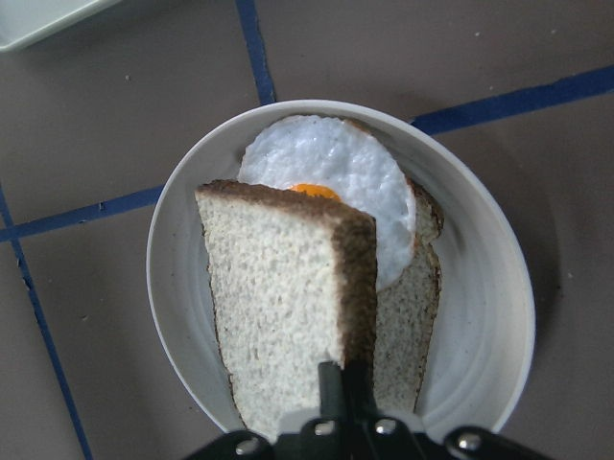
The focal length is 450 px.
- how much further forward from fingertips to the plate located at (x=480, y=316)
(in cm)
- 5.1 centimeters forward.
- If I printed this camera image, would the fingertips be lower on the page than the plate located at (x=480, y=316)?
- Yes.
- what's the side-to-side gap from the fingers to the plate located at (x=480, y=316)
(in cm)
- Around 6.8 centimeters to the right.
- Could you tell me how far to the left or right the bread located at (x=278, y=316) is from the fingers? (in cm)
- Roughly 2.3 centimeters to the left for the bread located at (x=278, y=316).
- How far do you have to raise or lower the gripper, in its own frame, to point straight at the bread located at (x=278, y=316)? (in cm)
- The gripper's vertical error to the bread located at (x=278, y=316), expressed in its own frame, is 2.4 centimeters up.
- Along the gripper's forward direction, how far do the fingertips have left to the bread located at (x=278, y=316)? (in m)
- 0.010 meters ahead.
